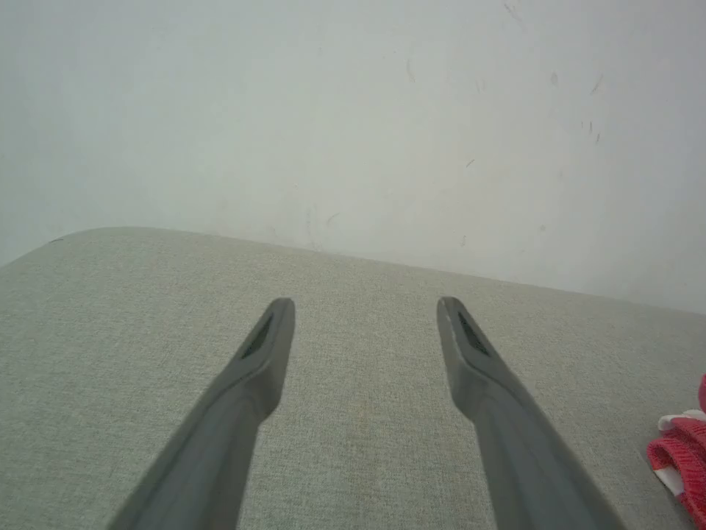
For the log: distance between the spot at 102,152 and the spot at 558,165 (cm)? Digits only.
71.0
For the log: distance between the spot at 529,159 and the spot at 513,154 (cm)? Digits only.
2.8
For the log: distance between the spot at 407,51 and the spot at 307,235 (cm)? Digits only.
32.0
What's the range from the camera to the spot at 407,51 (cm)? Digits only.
48.1
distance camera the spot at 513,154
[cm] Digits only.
53.6
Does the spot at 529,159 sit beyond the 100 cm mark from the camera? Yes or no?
no
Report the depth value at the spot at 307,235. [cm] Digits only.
62.5
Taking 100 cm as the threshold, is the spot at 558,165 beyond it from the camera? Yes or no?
no
